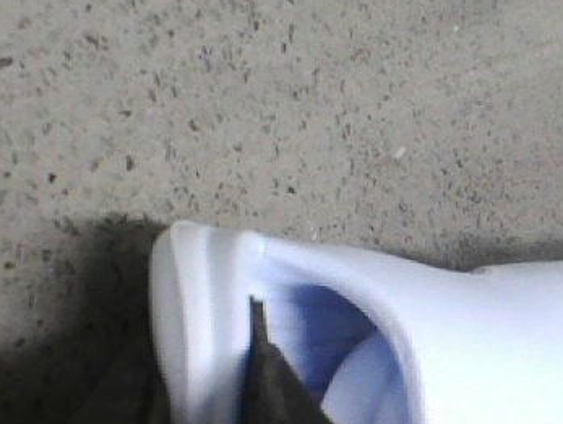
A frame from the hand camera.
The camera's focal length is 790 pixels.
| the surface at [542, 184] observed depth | 30.9 centimeters |
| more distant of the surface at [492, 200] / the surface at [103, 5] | the surface at [492, 200] |
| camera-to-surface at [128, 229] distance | 15.0 centimeters |
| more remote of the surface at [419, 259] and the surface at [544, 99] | the surface at [544, 99] |
